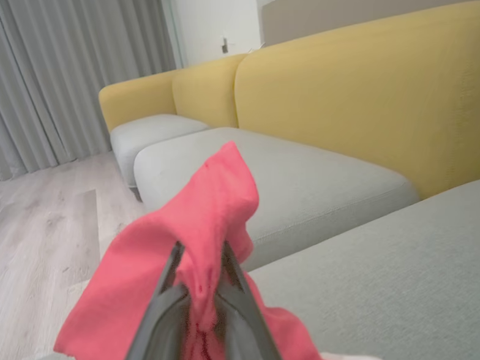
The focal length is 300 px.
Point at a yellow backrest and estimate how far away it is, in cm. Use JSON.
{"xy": [408, 90], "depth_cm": 68.4}
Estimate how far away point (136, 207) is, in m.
1.745
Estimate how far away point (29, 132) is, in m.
3.117
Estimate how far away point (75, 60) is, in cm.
302.3
